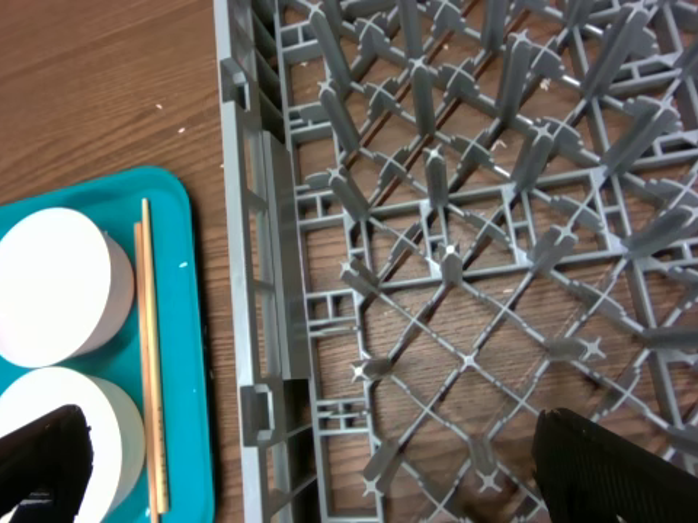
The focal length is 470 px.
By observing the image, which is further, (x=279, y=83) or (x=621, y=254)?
(x=279, y=83)

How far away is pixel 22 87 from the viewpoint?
1.461 feet

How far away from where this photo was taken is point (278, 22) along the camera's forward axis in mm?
369

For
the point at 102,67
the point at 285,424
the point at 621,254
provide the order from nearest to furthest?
the point at 285,424 → the point at 621,254 → the point at 102,67

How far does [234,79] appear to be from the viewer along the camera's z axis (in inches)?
11.38

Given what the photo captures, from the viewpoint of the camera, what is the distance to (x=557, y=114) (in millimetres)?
323

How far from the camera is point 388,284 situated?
31.4 cm

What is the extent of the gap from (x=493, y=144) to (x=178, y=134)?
255 millimetres

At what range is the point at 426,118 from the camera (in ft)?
0.992

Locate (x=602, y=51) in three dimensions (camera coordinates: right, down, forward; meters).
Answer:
(0.141, -0.117, 0.272)

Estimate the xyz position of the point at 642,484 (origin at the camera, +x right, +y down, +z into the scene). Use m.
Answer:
(0.041, 0.031, 0.069)

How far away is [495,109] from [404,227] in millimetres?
98

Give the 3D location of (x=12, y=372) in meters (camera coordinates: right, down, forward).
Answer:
(-0.287, 0.095, 0.378)

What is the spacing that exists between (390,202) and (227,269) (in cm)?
13.4

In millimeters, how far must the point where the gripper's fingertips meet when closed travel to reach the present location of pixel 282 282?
197

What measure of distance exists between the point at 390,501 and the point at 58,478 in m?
0.252

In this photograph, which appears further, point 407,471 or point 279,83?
point 279,83

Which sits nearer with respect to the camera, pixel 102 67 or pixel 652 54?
pixel 652 54

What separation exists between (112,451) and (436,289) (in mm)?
237

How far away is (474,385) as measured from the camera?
0.299m

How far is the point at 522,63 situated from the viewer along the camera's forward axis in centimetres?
25.6

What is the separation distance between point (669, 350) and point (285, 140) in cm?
27.8

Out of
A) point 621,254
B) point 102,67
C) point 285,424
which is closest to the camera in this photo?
point 285,424

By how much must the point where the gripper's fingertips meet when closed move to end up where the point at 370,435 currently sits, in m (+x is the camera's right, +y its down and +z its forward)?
(0.020, 0.074, 0.202)

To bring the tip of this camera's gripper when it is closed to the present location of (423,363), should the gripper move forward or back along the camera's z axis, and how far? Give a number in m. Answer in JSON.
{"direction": "forward", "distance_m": 0.213}

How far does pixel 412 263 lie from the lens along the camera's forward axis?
1.047 ft

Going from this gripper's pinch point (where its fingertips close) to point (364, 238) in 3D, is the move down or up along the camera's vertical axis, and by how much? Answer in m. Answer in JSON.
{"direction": "up", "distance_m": 0.050}
